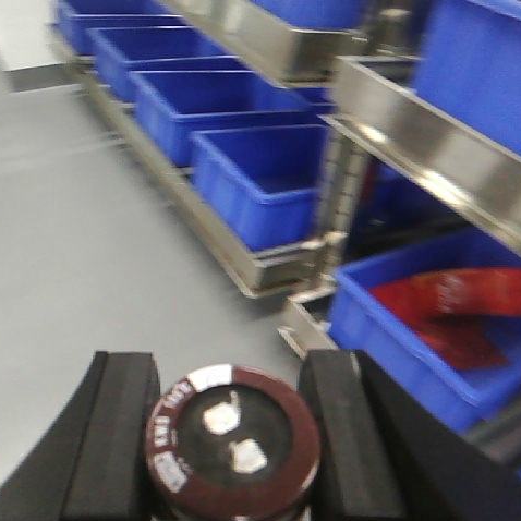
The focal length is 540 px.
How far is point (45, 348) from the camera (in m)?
1.437
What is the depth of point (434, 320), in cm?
113.8
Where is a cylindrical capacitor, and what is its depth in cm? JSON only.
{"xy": [232, 444], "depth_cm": 10.1}
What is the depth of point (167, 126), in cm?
157.0
